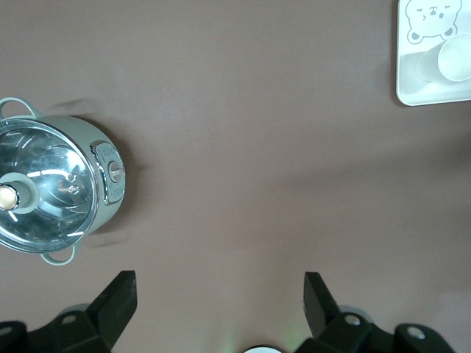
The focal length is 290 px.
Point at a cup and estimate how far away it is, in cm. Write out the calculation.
Pixel: (447, 62)
Opposite edges: (443, 42), (443, 80)
Apparent size = 80 - 42 = 38 px
Actual size ≈ 6.6 cm
Distance from the camera = focal length × actual size / apparent size = 290 × 6.6 / 38 = 50.4 cm
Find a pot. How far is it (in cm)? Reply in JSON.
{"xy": [62, 176], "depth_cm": 53.0}
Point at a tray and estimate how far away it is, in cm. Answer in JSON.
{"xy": [427, 22], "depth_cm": 54.3}
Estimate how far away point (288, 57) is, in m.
0.56
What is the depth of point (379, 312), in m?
0.68
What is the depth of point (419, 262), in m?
0.65
